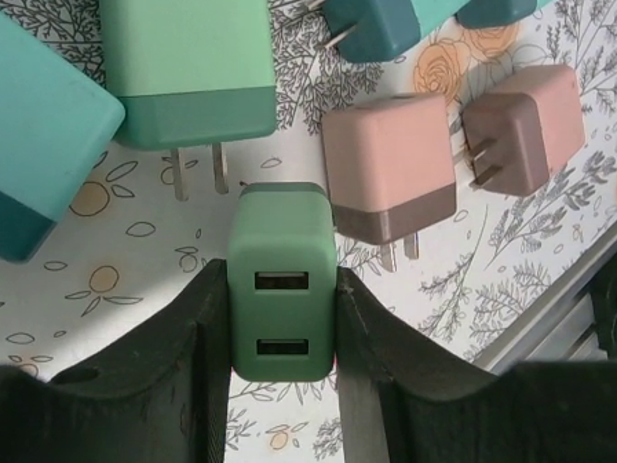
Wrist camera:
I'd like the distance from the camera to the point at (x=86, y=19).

5.4 in

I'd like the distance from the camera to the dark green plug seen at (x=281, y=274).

4.9 in

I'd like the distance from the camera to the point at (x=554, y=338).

12.2 in

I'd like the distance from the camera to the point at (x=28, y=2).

5.0 in

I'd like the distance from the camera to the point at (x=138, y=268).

6.3 in

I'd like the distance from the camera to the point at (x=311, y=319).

5.0 in

